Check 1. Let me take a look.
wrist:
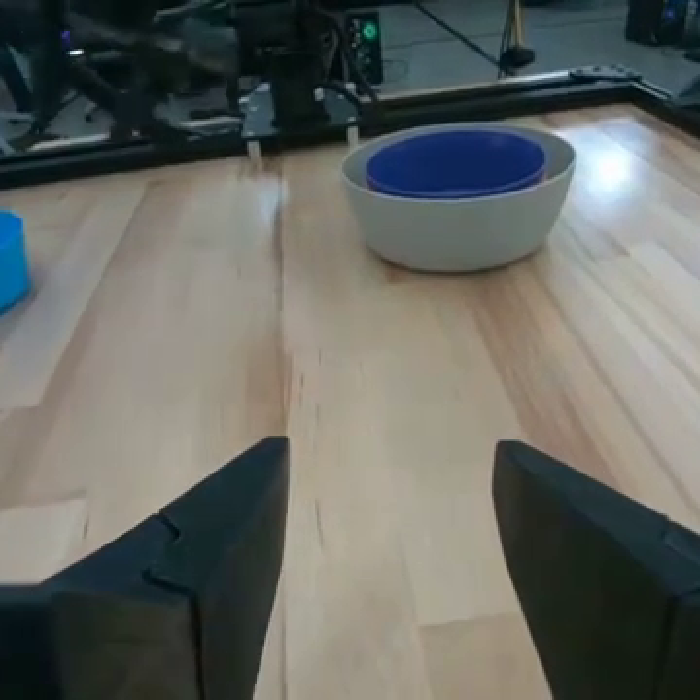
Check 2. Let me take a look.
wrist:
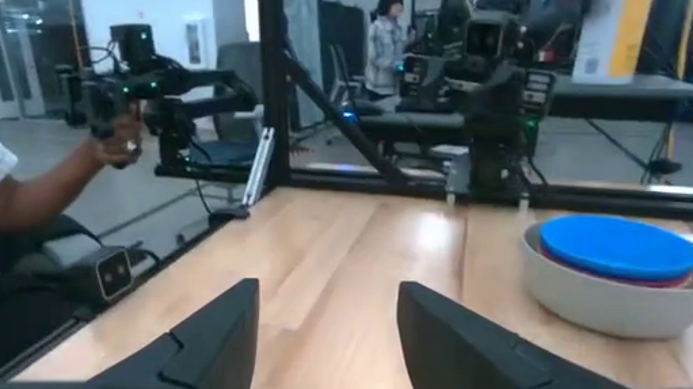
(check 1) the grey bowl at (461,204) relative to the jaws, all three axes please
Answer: Measured from the fingertips in the gripper frame, the grey bowl at (461,204) lies 6.0 cm to the right, 0.4 cm up and 30.3 cm forward.
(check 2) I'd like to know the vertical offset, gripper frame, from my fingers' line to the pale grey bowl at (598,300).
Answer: The gripper-frame vertical offset from the gripper line to the pale grey bowl at (598,300) comes out to 14.2 cm down.
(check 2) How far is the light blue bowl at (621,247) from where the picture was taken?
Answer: The estimated depth of the light blue bowl at (621,247) from the camera is 40.0 cm.
